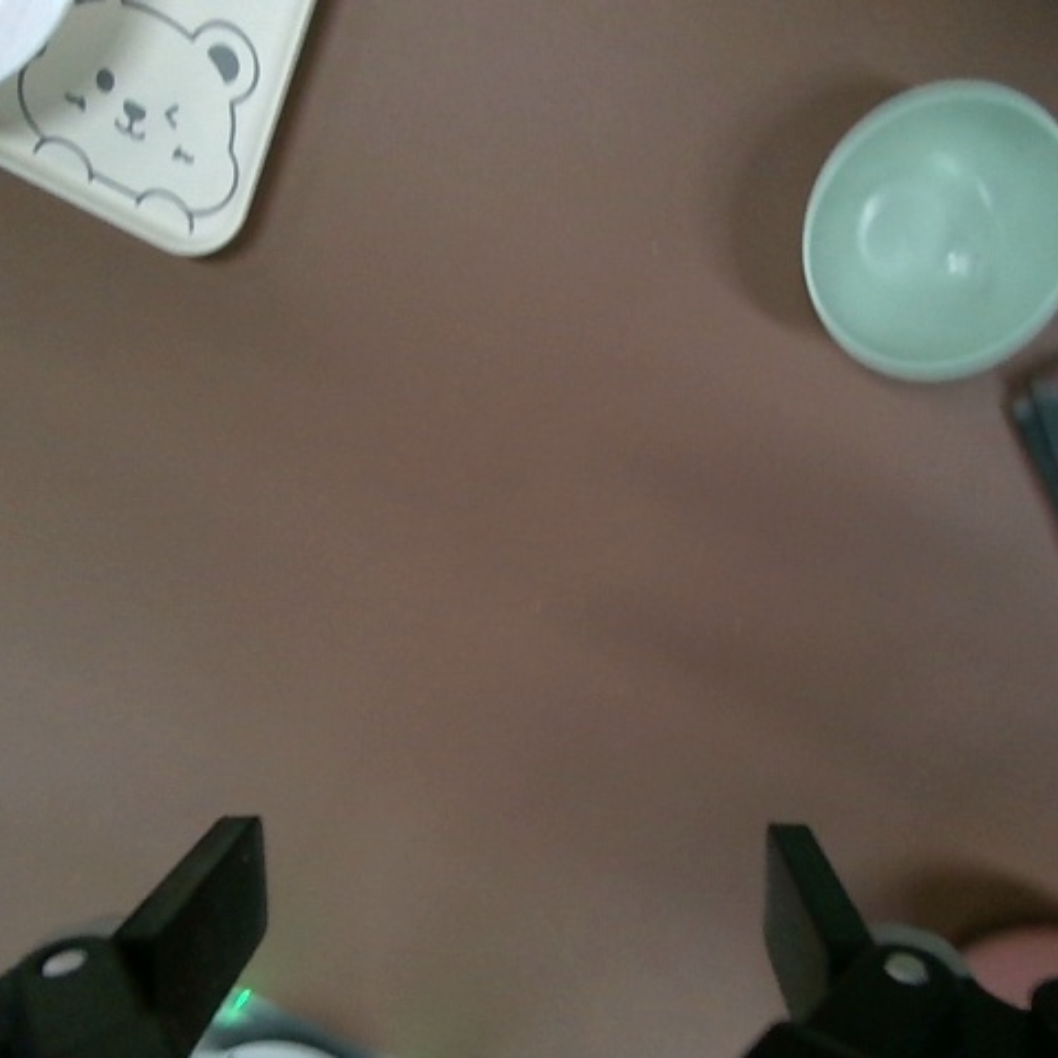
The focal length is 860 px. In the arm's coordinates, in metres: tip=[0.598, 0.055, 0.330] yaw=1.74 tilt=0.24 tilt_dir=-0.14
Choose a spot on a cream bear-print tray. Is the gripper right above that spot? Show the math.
Cream bear-print tray: pixel (144, 111)
Where the gripper would land: (597, 438)
Offset right in the image ≈ -0.227 m
Offset up in the image ≈ 0.167 m
Image right, in the arm's axes = (cos(yaw), sin(yaw)) = (cos(1.74), sin(1.74)) = (-0.168, 0.986)
Image up, in the arm's axes = (-sin(yaw), cos(yaw)) = (-0.986, -0.168)
Move = offset right × image right + offset up × image up = -0.227 × (-0.168, 0.986) + 0.167 × (-0.986, -0.168) = (-0.127, -0.252) m
New position = tip + move = (0.598, 0.055) + (-0.127, -0.252) = (0.471, -0.197) m
Length of the move = √((-0.127)² + (-0.252)²) = 0.282 m
Lined up (within 0.02 m)? 0.282 ≥ 0.02, so no
